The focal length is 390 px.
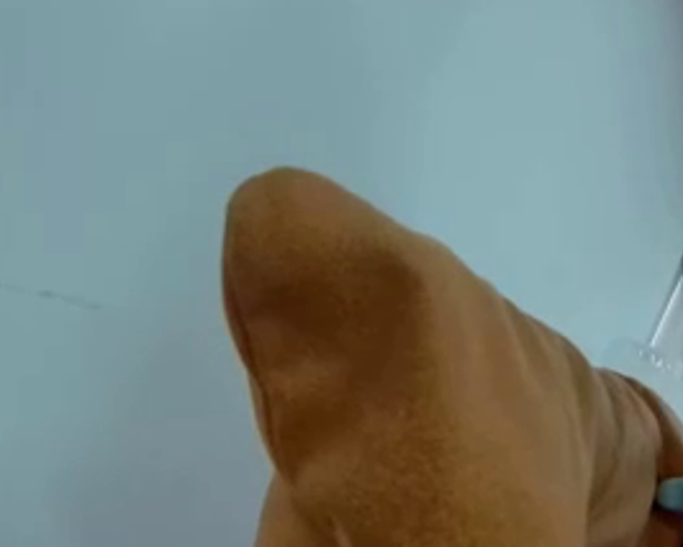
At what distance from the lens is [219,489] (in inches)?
17.93

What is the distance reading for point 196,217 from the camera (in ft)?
1.29

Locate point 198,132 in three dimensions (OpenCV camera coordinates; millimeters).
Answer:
(-135, -133, 377)

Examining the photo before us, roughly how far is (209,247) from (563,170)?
28.16 inches

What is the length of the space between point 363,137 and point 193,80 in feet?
0.65

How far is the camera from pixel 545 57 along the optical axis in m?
0.62

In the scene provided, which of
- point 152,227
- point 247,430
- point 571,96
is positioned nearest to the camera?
point 152,227

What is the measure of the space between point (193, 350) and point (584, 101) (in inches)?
34.08

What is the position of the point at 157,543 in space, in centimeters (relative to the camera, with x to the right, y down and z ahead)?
(-25.3, 31.6, 41.5)

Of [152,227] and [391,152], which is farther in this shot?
[391,152]

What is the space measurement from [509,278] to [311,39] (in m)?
0.56

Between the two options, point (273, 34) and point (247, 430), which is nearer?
point (273, 34)

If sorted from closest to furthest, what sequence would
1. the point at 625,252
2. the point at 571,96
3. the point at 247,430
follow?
the point at 247,430 < the point at 571,96 < the point at 625,252

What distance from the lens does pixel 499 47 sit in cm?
55.6

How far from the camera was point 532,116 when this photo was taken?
646 mm

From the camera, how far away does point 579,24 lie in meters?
0.65

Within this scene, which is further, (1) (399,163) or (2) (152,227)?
(1) (399,163)

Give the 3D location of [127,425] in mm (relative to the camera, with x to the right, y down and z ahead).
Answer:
(-231, 144, 383)

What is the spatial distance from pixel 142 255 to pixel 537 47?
674 mm

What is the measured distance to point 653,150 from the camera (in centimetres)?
106.1

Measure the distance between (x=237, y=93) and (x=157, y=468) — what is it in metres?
0.40

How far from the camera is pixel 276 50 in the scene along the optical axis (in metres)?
0.40

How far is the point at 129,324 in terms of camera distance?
374 millimetres
